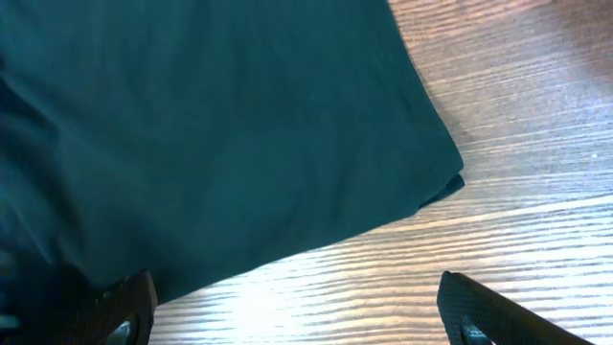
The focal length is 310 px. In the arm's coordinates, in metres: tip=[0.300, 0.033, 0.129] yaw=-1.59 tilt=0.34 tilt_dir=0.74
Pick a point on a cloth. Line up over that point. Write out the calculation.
Cloth: at (224, 135)
Spot straight below the gripper: (350, 185)
Error right in the image: about -0.102 m
Error up in the image: about 0.035 m
Image right, in the arm's axes = (cos(yaw), sin(yaw)) = (cos(-1.59), sin(-1.59)) = (-0.019, -1.000)
Image up, in the arm's axes = (-sin(yaw), cos(yaw)) = (1.000, -0.019)
Move = error right * image right + error up * image up = -0.102 * (-0.019, -1.000) + 0.035 * (1.000, -0.019) = (0.037, 0.101) m
New position = tip + move = (0.300, 0.033) + (0.037, 0.101) = (0.337, 0.134) m
Distance to move = sqrt(0.037^2 + 0.101^2) = 0.108 m
Lined up before moving (within 0.02 m)? 0.108 >= 0.02, so no
